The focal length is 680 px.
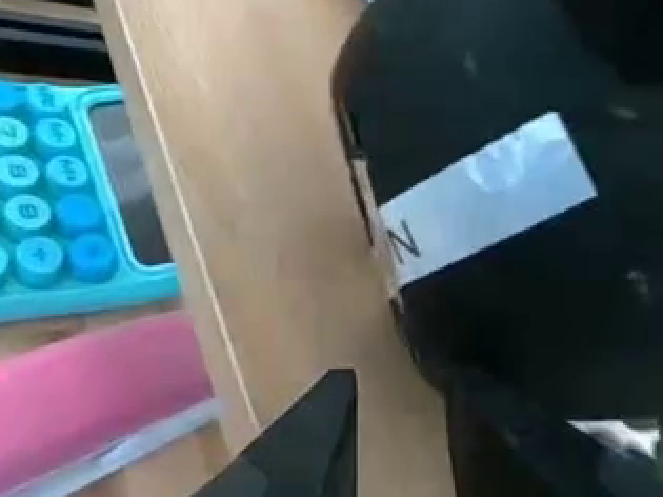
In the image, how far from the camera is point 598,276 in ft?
0.296

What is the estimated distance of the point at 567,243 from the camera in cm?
9.1

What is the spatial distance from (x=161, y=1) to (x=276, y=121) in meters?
0.045

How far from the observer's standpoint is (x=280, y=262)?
0.154 metres

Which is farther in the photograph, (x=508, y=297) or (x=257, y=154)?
(x=257, y=154)

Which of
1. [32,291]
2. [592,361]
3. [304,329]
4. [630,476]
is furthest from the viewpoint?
[32,291]

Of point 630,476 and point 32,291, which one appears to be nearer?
point 630,476

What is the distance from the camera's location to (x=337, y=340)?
14.9cm

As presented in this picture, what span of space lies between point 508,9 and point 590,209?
30 mm

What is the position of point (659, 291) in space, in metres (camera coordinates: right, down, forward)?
(0.043, 0.006, 0.088)

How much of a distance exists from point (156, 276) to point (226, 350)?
0.579 feet

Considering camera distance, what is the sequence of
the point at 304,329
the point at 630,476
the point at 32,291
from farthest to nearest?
1. the point at 32,291
2. the point at 304,329
3. the point at 630,476

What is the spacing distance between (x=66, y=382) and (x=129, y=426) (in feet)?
0.097

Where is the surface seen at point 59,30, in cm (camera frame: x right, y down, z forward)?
(-13.6, -10.9, 34.9)

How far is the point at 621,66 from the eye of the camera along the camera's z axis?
8.6cm

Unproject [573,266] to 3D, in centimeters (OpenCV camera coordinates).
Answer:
(3.3, 0.2, 9.1)

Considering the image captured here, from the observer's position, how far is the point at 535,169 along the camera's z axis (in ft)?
0.302

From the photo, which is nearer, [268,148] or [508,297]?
[508,297]

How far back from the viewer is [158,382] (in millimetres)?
223

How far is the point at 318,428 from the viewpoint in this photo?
81mm

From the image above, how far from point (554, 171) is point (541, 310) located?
0.063 feet

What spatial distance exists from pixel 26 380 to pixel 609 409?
0.157 metres

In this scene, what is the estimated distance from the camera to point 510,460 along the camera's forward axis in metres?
0.076
